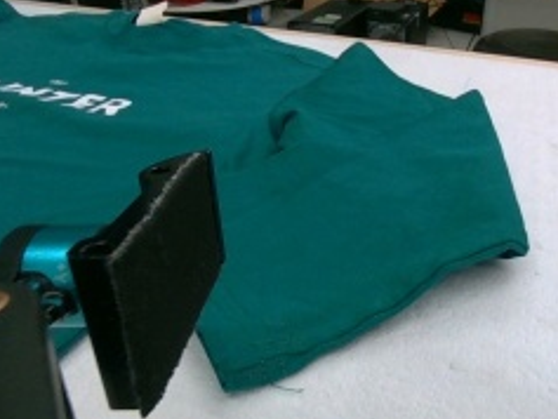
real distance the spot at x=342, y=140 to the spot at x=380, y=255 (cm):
8.4
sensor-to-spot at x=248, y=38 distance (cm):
42.8
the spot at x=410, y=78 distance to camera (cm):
35.7
